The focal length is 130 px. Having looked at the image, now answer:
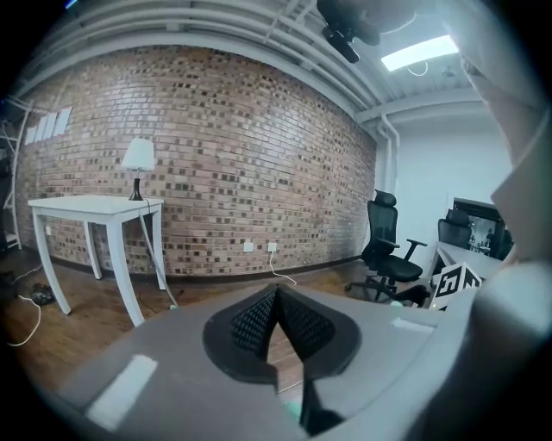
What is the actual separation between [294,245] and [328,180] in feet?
2.985

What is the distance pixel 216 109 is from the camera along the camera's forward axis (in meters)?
0.849

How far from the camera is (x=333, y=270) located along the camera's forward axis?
5.724 ft

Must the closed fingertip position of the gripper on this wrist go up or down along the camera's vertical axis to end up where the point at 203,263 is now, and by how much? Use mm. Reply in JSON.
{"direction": "down", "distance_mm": 341}

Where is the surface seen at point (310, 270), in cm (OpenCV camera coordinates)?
(47.1, 67.1, 165.5)

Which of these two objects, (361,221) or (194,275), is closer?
(194,275)

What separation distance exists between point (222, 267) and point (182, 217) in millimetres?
571

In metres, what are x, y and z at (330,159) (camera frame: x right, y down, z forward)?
(0.693, -0.770, 1.485)

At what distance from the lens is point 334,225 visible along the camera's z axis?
67.57 inches

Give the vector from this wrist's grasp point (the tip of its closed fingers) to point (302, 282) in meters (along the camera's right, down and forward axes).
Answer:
(0.293, 0.653, 1.275)

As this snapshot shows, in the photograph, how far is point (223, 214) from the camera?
106.4cm

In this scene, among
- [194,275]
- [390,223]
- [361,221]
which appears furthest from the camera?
[361,221]

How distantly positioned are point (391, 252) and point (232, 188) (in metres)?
1.843

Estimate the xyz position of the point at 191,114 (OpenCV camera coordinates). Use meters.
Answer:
(-0.693, -0.872, 0.769)

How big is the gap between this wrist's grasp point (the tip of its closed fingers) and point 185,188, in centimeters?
110.3

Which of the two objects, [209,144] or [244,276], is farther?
[244,276]

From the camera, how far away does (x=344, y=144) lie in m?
1.558

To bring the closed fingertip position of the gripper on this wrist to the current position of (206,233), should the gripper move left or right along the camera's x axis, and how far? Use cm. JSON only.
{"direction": "left", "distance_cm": 59.7}

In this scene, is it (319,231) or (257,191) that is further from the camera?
(319,231)

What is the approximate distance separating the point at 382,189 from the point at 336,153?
4.115 ft

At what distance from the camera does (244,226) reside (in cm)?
116.6

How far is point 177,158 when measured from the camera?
81.2 centimetres

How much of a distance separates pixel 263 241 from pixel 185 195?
0.818m

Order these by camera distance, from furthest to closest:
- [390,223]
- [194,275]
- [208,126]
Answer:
[390,223] → [194,275] → [208,126]

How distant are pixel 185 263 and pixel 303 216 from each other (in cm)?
126.9

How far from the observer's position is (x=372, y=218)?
1.181 m

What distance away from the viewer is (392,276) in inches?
32.50
